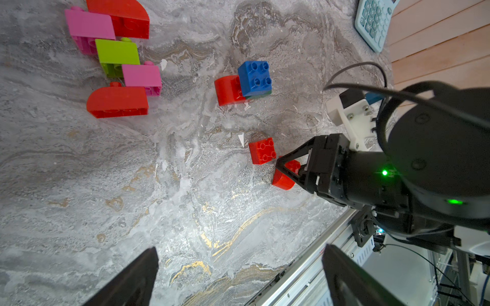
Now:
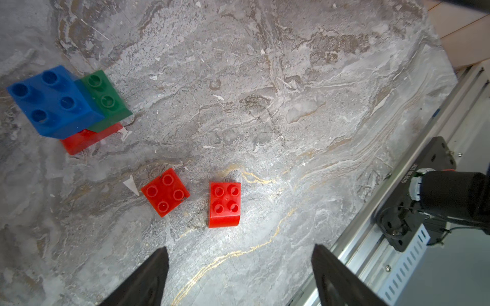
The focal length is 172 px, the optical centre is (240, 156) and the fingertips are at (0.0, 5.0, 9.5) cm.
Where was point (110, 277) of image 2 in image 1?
[215, 193]
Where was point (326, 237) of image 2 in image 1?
[326, 220]
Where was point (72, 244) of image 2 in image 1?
[202, 161]
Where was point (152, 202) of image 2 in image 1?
[259, 153]
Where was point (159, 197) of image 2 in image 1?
[264, 151]
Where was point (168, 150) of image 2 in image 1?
[264, 127]
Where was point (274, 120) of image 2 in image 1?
[317, 134]
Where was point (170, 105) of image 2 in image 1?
[272, 100]
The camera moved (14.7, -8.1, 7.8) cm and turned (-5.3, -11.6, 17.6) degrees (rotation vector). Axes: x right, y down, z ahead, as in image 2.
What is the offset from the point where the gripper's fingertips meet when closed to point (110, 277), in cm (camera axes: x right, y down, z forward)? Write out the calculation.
Same point in image 1: (215, 193)
Lens distortion: small
Without the rotation = (215, 193) rotated by (5.3, 11.6, -17.6) degrees = (259, 177)
Disparity in x = 259 − 110 = 149 px
Pixels from centre = 259 − 240 = 19 px
Depth = (focal length × move right − pixels from centre × move ahead) / disparity = (172 × 14.7 − 19 × 7.8) / 149 = (2528.4 − 148.2) / 149 = 2380.2 / 149 = 16.0 cm
Right of the camera ≈ -12.1 cm
Down from the camera ≈ 10.6 cm
From the fingertips = (right, down, depth) − fingertips = (-12.1, 10.6, 16.0) − (0.0, 5.0, 9.5) = (-12.1, 5.6, 6.5) cm
Between the fingers? no
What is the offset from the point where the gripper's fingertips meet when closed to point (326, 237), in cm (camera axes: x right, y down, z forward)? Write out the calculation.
Same point in image 1: (326, 220)
Lens distortion: small
Without the rotation = (326, 220) rotated by (5.3, 11.6, -17.6) degrees = (388, 173)
Disparity in y = 173 − 237 = -64 px
Pixels from centre = 173 − 156 = 17 px
Depth = (focal length × move down − pixels from centre × move ahead) / disparity = (172 × (-8.1) − 17 × 7.8) / (-64) = (-1393.2 − 132.6) / (-64) = -1525.8 / (-64) = 23.8 cm
Right of the camera ≈ 12.0 cm
Down from the camera ≈ 10.5 cm
From the fingertips = (right, down, depth) − fingertips = (12.0, 10.5, 23.8) − (0.0, 5.0, 9.5) = (12.0, 5.5, 14.3) cm
Between the fingers? no
